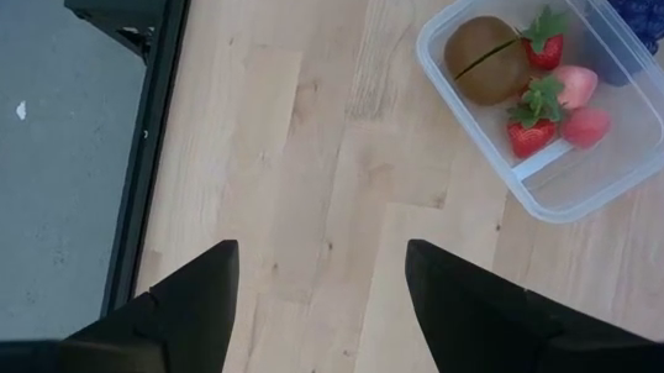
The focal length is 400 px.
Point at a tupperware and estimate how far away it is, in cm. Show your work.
Location: (621, 177)
Edge pixels: (477, 146), (631, 30)
Size in the image = √((631 - 477)² + (146 - 30)²) = 193 px
Actual size ≈ 12.2 cm
Distance from the camera = focal length × actual size / size in the image = 400 × 12.2 / 193 = 25.3 cm
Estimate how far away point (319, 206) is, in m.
0.344
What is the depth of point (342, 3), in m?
0.345
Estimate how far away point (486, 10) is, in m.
0.293
